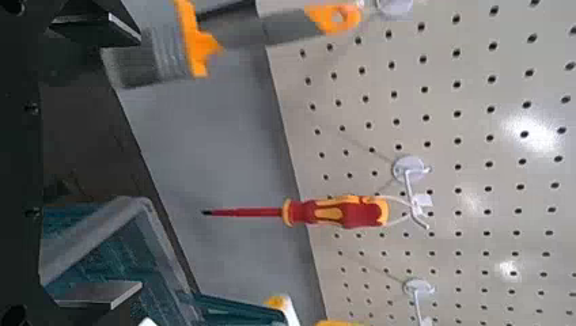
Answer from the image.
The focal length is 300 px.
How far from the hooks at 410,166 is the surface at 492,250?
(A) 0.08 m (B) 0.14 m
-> (B)
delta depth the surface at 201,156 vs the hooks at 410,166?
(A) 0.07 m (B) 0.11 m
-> (B)
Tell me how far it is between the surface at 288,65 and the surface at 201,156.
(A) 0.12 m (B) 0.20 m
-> (B)
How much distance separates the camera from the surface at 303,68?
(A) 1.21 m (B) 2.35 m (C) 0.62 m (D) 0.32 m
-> (D)
